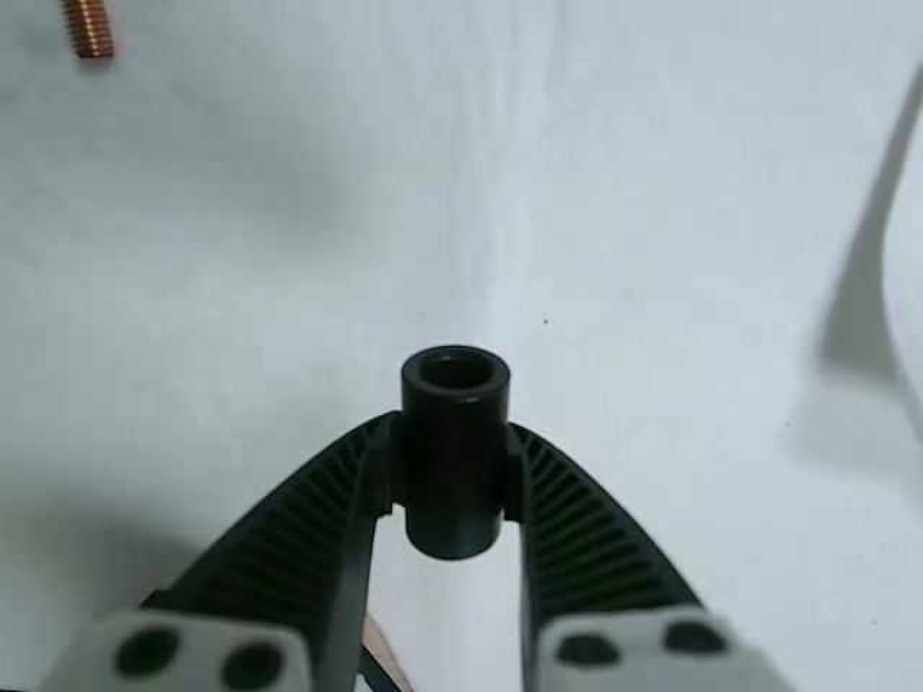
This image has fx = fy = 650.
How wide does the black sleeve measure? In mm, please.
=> 22
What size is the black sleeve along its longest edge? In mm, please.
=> 45
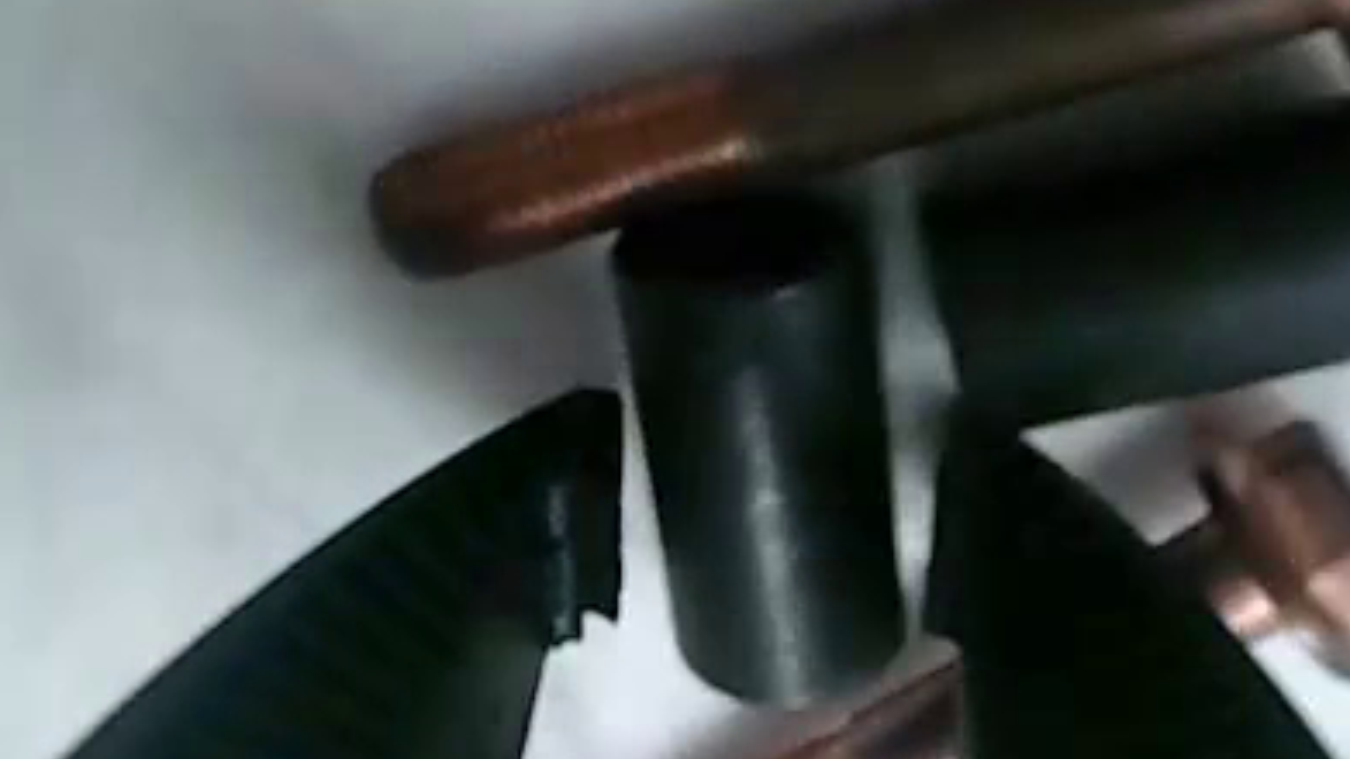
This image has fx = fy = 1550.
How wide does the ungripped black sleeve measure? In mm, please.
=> 17
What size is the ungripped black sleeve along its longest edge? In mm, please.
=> 38
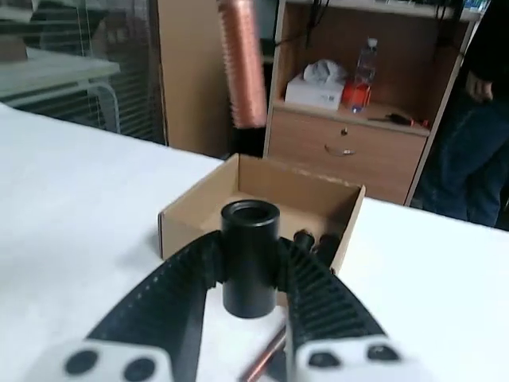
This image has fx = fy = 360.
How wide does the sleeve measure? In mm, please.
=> 17
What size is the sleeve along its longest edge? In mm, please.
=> 44
